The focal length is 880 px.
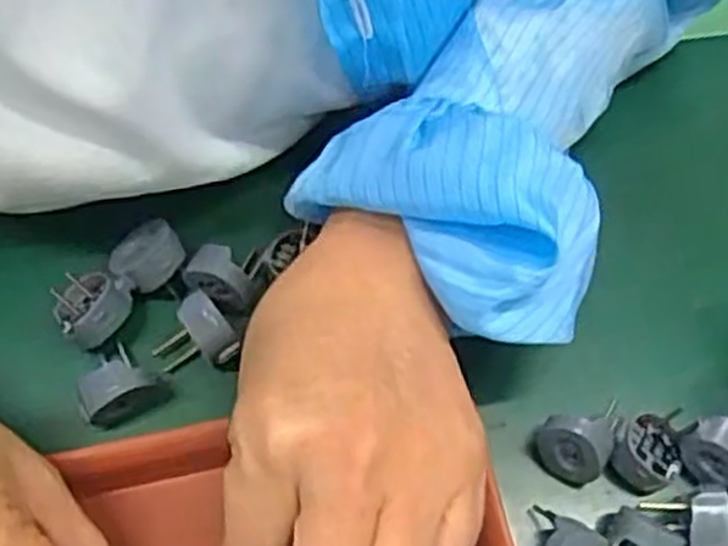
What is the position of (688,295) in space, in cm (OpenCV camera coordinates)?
(14.0, 1.0, 37.2)

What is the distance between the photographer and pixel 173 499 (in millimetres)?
324

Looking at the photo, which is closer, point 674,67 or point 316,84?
point 316,84

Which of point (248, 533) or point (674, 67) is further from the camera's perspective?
point (674, 67)

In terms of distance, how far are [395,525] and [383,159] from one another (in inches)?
4.61

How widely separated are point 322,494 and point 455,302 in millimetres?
77

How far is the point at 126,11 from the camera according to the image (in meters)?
0.276

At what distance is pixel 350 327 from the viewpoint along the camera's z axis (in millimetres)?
276

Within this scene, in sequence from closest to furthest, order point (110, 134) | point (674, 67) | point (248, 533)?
point (248, 533)
point (110, 134)
point (674, 67)

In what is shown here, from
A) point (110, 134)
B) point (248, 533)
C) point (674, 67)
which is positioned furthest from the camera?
point (674, 67)

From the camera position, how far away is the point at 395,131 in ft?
0.967

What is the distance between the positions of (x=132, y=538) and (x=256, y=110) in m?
0.162

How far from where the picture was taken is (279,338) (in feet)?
0.892

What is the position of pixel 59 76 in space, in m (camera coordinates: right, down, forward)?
(-0.092, -0.059, 0.280)

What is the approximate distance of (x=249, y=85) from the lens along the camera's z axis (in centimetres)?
32.1

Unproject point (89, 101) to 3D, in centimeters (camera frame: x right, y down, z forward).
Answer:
(-8.6, -5.3, 28.9)

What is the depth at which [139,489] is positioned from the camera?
32.5 cm

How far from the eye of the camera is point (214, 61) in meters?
0.308

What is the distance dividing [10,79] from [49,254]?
0.134m

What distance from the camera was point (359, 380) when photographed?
262mm

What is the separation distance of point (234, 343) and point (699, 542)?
0.611ft

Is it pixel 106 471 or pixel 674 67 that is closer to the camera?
pixel 106 471

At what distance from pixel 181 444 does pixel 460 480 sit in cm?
12.0
